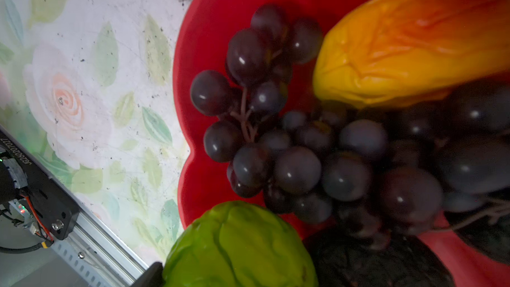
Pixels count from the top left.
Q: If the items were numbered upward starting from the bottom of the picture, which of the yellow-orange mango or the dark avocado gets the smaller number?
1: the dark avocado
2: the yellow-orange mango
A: 1: the dark avocado
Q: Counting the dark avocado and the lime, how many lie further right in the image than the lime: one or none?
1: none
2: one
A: 2: one
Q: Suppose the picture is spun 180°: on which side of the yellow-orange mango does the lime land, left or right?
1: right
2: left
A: 1: right
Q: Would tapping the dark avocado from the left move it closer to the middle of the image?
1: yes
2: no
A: 2: no
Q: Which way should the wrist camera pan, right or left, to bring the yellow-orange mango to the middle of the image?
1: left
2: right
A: 2: right
